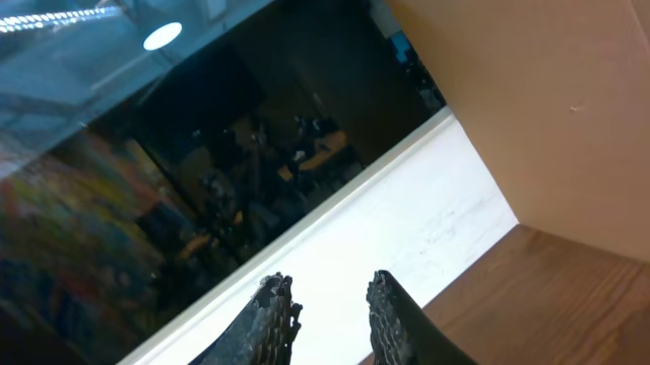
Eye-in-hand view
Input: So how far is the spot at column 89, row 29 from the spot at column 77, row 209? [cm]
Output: My estimate is 122.0 cm.
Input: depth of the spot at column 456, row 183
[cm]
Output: Looks like 84.4 cm.
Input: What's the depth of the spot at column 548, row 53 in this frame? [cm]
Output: The depth is 51.5 cm.
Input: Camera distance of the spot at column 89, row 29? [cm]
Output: It's 215.9 cm away.
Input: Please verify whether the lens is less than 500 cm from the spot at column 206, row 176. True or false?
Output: True.
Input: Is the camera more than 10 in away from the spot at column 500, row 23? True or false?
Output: True.
